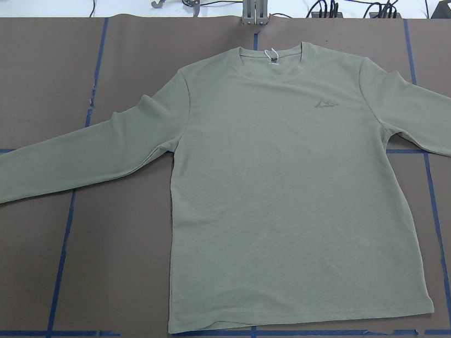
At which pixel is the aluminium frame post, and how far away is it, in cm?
(254, 12), 99.2 cm
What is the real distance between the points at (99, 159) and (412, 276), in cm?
73.4
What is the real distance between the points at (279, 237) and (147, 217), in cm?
29.1
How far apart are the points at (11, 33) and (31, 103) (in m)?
0.244
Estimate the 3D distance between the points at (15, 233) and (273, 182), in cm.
56.5
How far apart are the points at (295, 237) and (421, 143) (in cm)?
37.7
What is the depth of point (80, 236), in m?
0.823
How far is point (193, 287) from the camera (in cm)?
78.7
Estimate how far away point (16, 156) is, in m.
0.888
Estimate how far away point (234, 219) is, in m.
0.833
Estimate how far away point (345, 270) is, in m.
0.798
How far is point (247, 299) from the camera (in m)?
0.773
